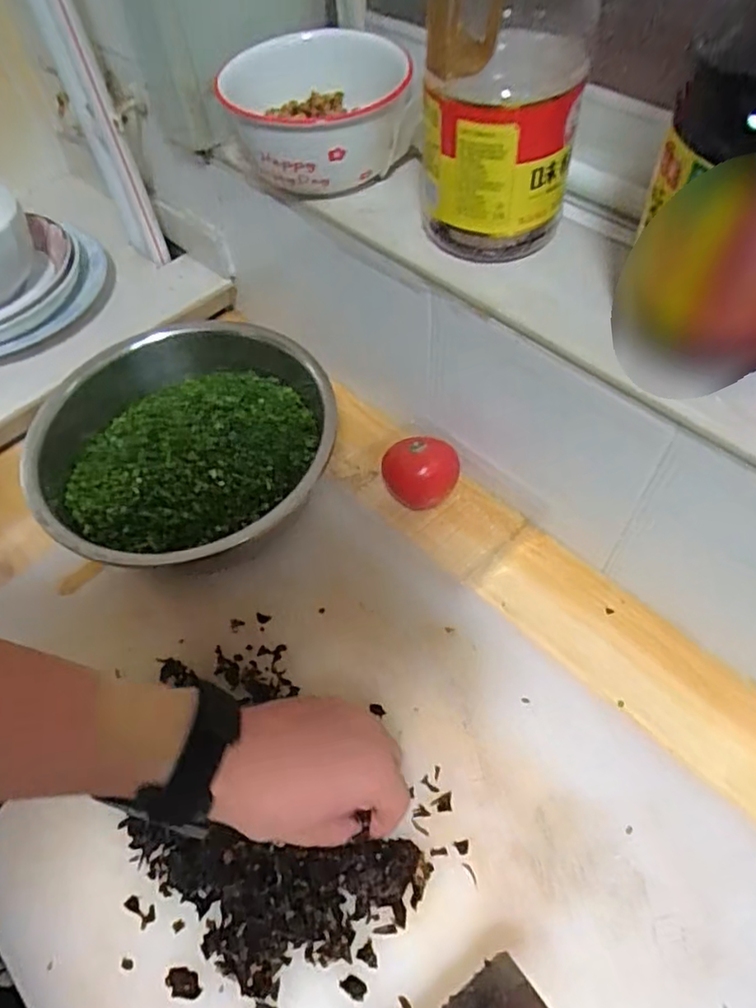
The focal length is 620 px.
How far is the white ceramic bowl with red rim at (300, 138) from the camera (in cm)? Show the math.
Opposite edges: (215, 98), (417, 98)
True size ≈ 16.0 cm
Apparent size = 417 − 215 = 202 px
Depth = focal length × true size / apparent size = 620 × 16.0 / 202 = 49.1 cm
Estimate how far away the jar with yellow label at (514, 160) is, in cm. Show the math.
Opposite edges: (516, 28), (472, 261)
True size ≈ 15.3 cm
Apparent size = √((516 − 472)² + (261 − 28)²) = 237 px
Depth = focal length × true size / apparent size = 620 × 15.3 / 237 = 40.0 cm
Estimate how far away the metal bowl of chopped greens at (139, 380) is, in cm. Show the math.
Opposite edges: (23, 441), (335, 441)
True size ≈ 27.4 cm
Apparent size = 335 − 23 = 312 px
Depth = focal length × true size / apparent size = 620 × 27.4 / 312 = 54.4 cm
